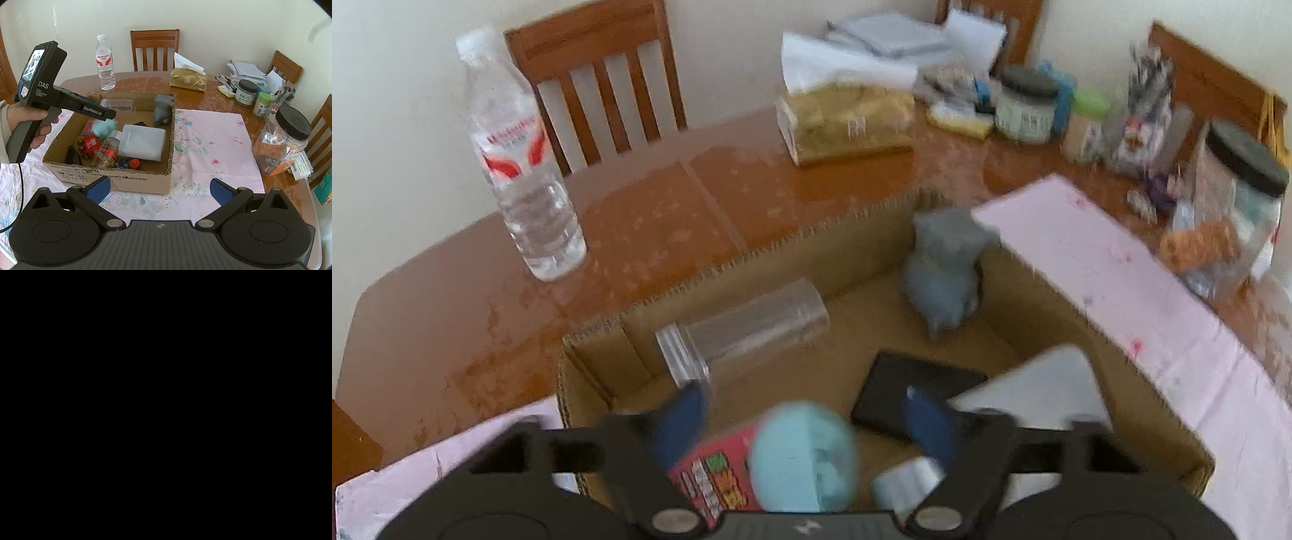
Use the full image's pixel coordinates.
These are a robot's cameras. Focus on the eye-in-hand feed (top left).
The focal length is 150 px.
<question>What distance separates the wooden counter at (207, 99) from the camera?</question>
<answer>498 millimeters</answer>
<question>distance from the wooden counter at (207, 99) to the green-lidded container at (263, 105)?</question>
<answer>192 millimeters</answer>
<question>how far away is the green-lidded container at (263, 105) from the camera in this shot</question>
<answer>403 millimeters</answer>
